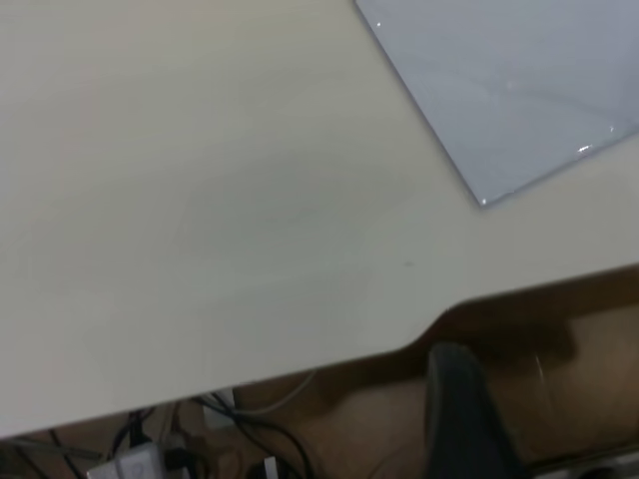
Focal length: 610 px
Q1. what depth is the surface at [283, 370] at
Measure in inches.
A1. Depth: 18 in.

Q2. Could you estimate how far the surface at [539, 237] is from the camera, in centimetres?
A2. 47 cm.

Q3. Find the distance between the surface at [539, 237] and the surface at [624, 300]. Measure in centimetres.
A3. ~94 cm

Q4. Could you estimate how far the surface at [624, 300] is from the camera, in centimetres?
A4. Roughly 129 cm from the viewpoint.

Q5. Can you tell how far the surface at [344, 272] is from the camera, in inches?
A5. Looks like 18 in.

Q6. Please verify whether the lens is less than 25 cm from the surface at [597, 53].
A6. no

